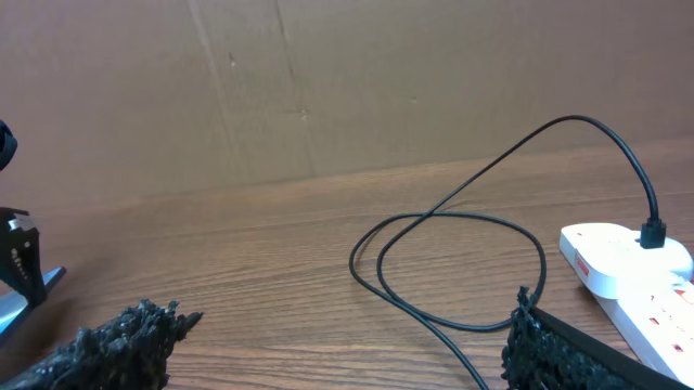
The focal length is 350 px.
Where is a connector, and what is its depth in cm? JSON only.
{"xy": [652, 239], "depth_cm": 26.3}
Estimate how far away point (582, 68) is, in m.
0.521
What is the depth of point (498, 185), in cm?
50.3
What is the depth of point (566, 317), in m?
0.292
